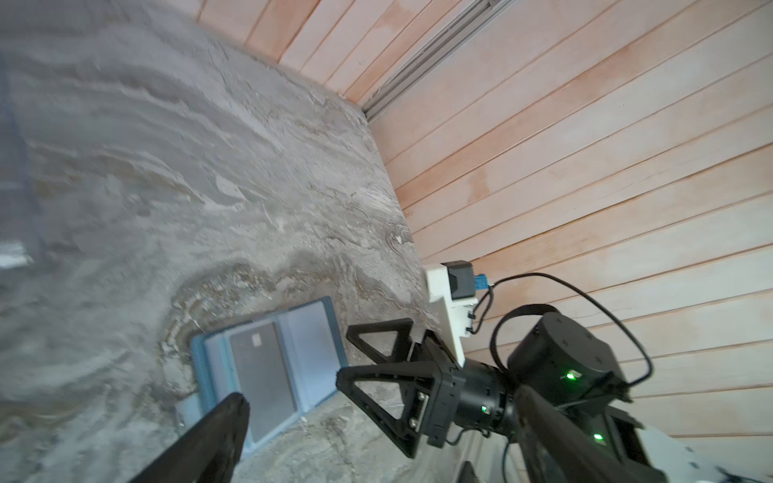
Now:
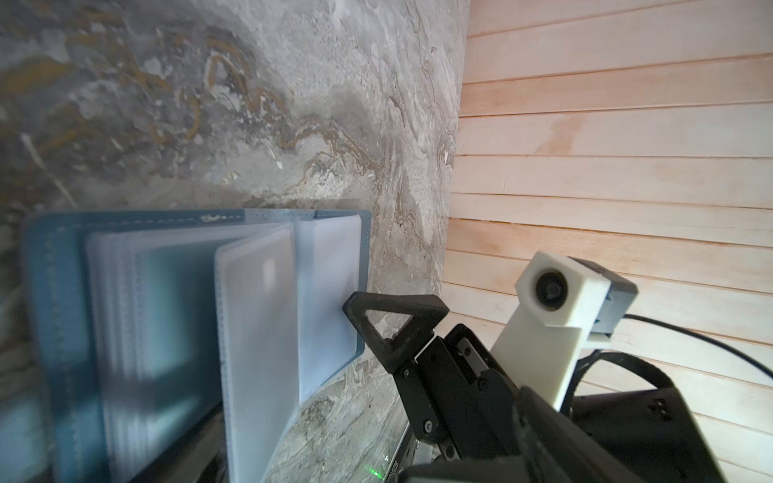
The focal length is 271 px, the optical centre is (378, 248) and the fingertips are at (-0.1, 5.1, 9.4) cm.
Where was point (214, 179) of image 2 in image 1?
[244, 313]
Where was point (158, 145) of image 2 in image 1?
[224, 310]
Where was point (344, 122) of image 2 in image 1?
[299, 265]
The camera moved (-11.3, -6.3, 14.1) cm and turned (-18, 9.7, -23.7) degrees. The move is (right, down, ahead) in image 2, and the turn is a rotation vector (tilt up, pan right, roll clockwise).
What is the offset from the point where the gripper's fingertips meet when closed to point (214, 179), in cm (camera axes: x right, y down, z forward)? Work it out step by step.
In image 1: (244, 313)
Lens distortion: small
Corrected for the turn = (244, 313) rotated by (18, -9.7, 23.7) degrees = (182, 155)
Shift in x = 182 - 214 = -32 px
Pixels from centre = 182 - 378 = -196 px
Depth = (focal length * move right - pixels from centre * move ahead) / shift = (271 * (-11.3) - (-196) * 14.1) / (-32) = (-3062.3 - (-2763.6)) / (-32) = -298.7 / (-32) = 9.3 cm
Right of the camera = (x - centre x) * depth / focal length = (214 - 378) * 9.3 / 271 = -5.6 cm
Down from the camera = (y - centre y) * depth / focal length = (179 - 248) * 9.3 / 271 = -2.4 cm
From the fingertips = (right, down, depth) - fingertips = (-5.6, -2.4, 9.3) - (-0.1, 5.1, 9.4) = (-5.5, -7.5, -0.1) cm
Is that point where the fingertips would close? no
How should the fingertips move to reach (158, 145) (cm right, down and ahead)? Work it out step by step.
In image 1: (224, 310)
Lens distortion: small
Corrected for the turn = (224, 310) rotated by (18, -9.7, 23.7) degrees = (158, 141)
Shift in y = 141 - 145 = -4 px, too small to triangulate
Estimated depth ~ 8.4 cm
Right of the camera ~ -6.8 cm
Down from the camera ~ -3.0 cm
From the fingertips = (right, down, depth) - fingertips = (-6.8, -3.0, 8.4) - (-0.1, 5.1, 9.4) = (-6.7, -8.1, -1.0) cm
Is that point where the fingertips would close? no
